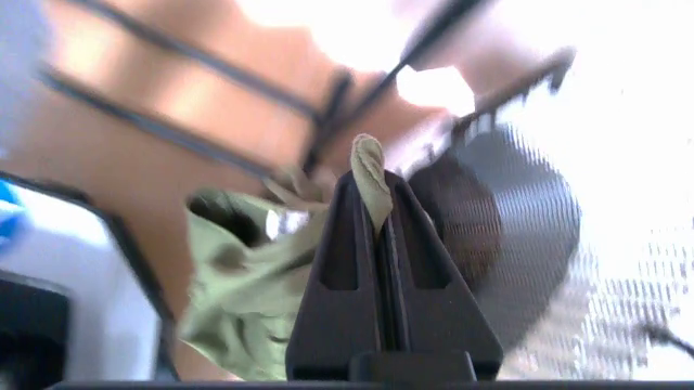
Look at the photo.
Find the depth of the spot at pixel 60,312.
39.3 cm, roughly.
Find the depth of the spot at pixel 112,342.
40.9 cm, roughly.
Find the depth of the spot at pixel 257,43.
65.9 cm, roughly.
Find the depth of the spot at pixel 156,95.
61.5 cm, roughly.
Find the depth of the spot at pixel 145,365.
42.2 cm, roughly.
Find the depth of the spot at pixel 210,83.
64.2 cm, roughly.
